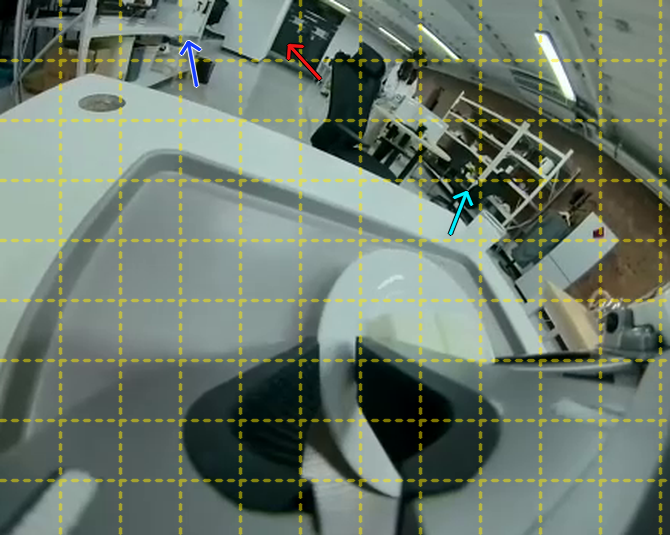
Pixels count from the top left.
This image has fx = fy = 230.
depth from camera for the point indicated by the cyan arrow ~2.67m
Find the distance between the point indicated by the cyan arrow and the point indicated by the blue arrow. ~3.56m
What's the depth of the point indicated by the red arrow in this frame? ~3.76m
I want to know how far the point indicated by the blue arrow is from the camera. ~1.30m
